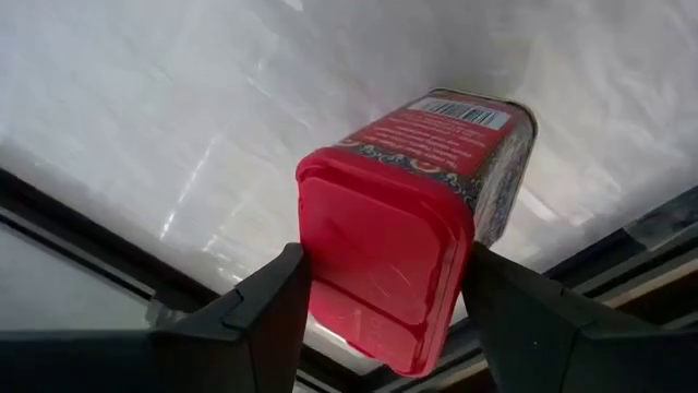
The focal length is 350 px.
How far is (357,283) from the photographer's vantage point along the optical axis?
0.091 meters

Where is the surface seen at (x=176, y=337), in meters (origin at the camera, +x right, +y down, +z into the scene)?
(-0.020, 0.016, 0.040)

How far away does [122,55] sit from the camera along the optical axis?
0.150m

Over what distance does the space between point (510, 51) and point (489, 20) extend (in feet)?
0.048

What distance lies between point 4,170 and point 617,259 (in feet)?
1.053

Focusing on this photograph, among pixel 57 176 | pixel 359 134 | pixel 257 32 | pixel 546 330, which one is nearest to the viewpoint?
pixel 546 330

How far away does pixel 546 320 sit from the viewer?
65 millimetres

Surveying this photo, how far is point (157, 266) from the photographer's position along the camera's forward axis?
0.221 meters

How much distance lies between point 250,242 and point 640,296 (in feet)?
0.680

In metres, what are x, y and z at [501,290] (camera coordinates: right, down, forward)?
(0.034, 0.021, 0.080)

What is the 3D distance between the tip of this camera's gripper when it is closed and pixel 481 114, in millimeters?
57

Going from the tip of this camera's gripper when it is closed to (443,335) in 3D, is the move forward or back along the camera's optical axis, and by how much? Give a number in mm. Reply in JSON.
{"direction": "back", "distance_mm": 20}

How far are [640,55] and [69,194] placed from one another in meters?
0.279

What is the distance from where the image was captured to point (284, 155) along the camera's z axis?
0.552ft

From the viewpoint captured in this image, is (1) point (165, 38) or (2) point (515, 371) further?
(1) point (165, 38)

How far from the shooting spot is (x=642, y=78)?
0.436 ft

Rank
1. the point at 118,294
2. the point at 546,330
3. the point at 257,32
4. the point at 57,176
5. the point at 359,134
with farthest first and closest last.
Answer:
the point at 118,294 → the point at 57,176 → the point at 257,32 → the point at 359,134 → the point at 546,330

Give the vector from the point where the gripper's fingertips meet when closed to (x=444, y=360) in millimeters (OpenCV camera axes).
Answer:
(46, 79, 105)

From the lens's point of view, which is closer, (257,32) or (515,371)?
(515,371)

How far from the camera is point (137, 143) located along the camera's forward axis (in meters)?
0.173

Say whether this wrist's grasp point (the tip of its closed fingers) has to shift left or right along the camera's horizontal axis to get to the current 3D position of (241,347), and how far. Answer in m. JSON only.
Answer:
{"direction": "left", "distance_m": 0.028}

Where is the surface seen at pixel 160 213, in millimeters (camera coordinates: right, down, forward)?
(-107, 8, 196)

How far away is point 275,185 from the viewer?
0.584 feet

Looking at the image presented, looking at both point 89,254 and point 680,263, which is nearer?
point 680,263

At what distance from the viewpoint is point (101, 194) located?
0.194m

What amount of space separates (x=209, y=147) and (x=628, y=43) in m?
0.178

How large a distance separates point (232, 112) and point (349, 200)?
0.341 ft
